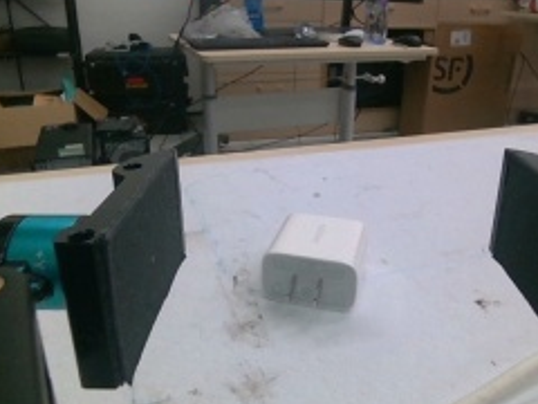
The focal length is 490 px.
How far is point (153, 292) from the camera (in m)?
0.09
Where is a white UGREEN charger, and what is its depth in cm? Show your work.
Position in the image: (314, 254)
Edges: (266, 254), (359, 267)
Apparent size = √((359 − 266)² + (267 − 254)²) = 94 px
True size ≈ 4.5 cm
Distance = focal length × true size / apparent size = 490 × 4.5 / 94 = 23.5 cm
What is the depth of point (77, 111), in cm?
230.3
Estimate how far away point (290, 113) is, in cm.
199.1
